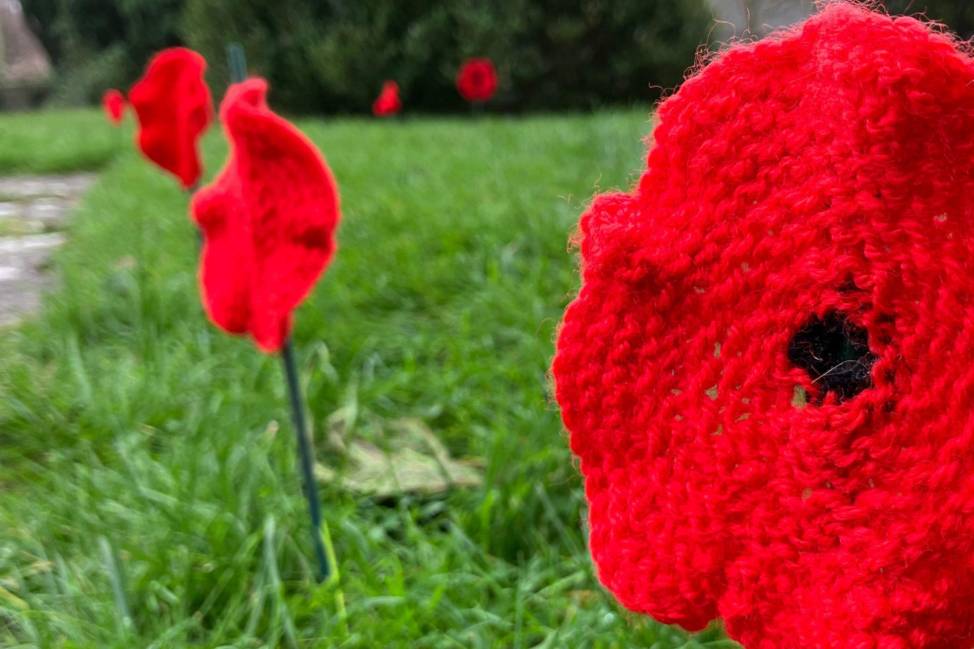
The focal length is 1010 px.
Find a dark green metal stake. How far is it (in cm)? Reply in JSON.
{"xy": [305, 456], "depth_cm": 34.1}
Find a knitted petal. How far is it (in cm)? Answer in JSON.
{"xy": [860, 356], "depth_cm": 16.7}
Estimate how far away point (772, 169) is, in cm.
16.5
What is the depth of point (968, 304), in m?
0.160
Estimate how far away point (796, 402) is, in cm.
17.3
